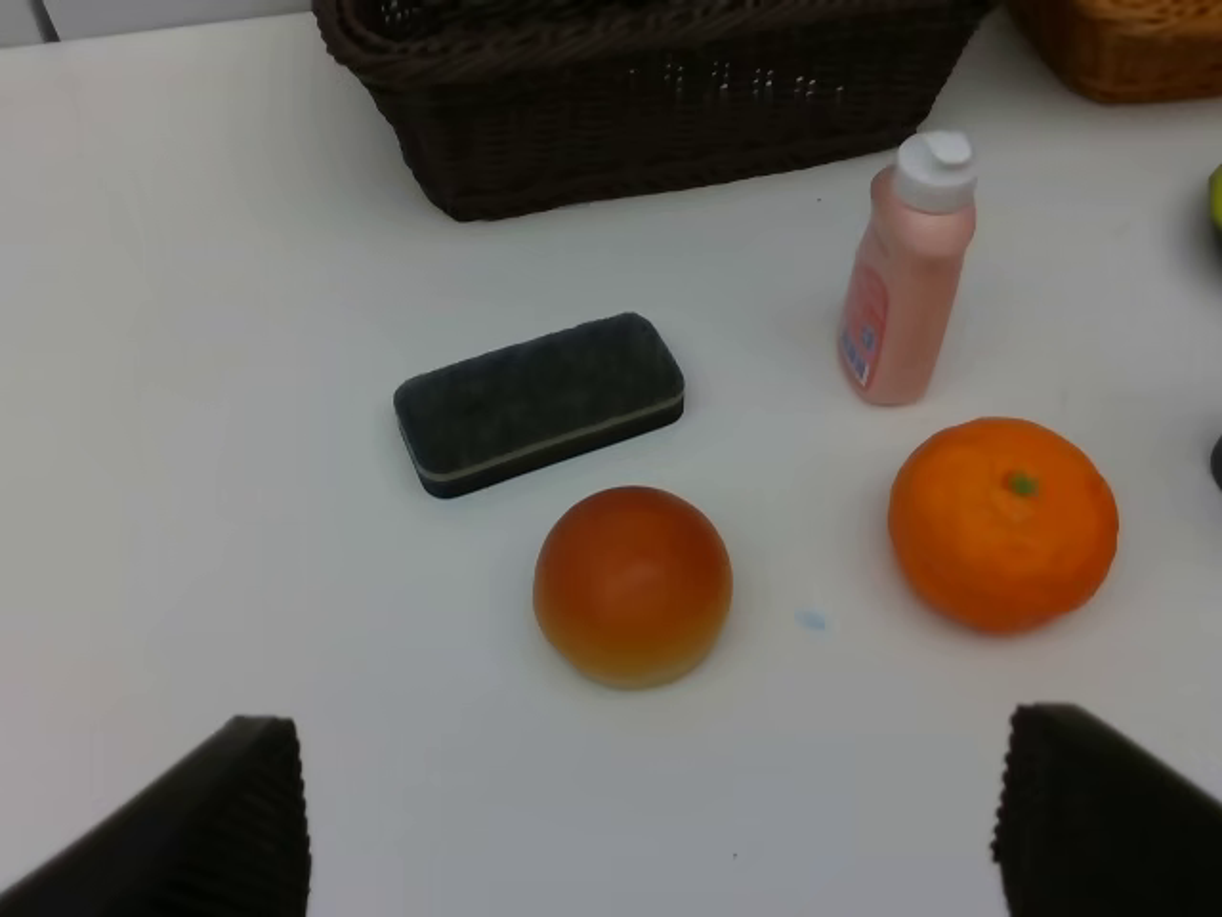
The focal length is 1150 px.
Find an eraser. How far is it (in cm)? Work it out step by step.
Position in the image: (539, 402)
Edges: (407, 446), (673, 358)
Span in the image = √((673 − 407)² + (446 − 358)²) = 280 px
Physical span ≈ 10.4 cm
Distance = focal length × physical span ÷ span in the image = 1150 × 10.4 ÷ 280 = 42.7 cm
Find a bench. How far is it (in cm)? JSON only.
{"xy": [193, 287], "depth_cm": 47.9}
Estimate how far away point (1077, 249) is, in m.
0.51
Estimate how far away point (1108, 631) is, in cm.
38.3
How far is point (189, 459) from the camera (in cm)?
42.2
